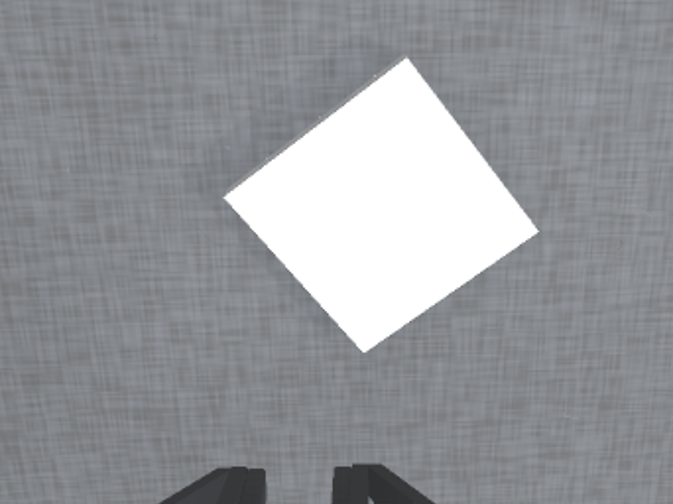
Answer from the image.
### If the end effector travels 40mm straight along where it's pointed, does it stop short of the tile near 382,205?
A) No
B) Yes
B)

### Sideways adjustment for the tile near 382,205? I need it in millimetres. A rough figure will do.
Right 11mm.

